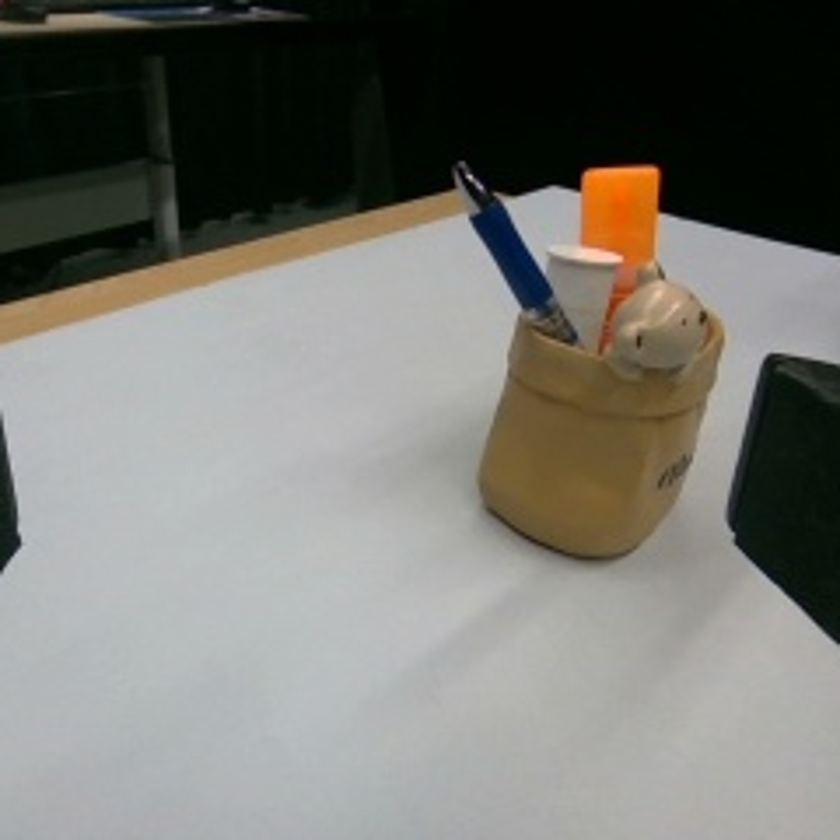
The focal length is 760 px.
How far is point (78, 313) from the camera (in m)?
0.497
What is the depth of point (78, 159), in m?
2.132
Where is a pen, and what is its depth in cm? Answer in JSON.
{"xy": [523, 274], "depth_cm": 25.0}
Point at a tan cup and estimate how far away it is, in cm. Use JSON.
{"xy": [589, 446], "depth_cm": 25.7}
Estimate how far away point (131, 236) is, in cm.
240.7
